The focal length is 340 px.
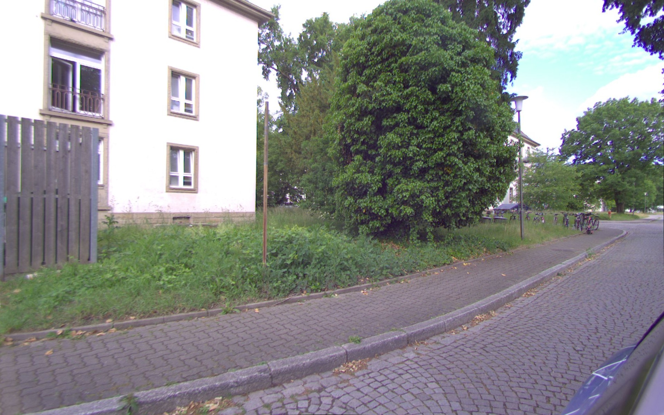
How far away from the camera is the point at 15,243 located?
5451 millimetres

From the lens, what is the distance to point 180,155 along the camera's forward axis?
1678 cm

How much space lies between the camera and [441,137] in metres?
8.33

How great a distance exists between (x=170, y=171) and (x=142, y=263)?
12174mm

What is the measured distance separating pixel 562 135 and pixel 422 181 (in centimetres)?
6249

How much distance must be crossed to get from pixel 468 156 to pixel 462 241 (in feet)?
9.71

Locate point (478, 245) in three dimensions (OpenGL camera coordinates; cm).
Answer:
(451, -119, -1023)

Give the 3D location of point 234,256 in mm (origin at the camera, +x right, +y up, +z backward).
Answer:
(-1678, -916, -6217)

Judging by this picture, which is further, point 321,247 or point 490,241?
point 490,241

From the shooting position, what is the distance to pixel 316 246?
6.55 metres

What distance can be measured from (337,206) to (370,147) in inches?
122

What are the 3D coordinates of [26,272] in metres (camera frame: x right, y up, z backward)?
(-4.82, -1.06, -5.51)

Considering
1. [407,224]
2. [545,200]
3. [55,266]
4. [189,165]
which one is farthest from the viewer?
[545,200]

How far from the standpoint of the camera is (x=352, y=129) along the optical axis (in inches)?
362

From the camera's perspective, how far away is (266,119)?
5.46 m

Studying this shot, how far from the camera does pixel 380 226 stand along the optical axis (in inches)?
362

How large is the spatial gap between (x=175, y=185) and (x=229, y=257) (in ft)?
39.6

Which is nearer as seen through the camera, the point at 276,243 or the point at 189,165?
the point at 276,243

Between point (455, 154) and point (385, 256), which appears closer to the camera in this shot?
point (385, 256)

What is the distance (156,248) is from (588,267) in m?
10.4

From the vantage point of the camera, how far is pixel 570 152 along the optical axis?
55.0 metres

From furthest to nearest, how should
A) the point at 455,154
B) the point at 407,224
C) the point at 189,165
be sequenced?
the point at 189,165 > the point at 407,224 > the point at 455,154

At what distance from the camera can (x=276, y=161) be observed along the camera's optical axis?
31355 mm
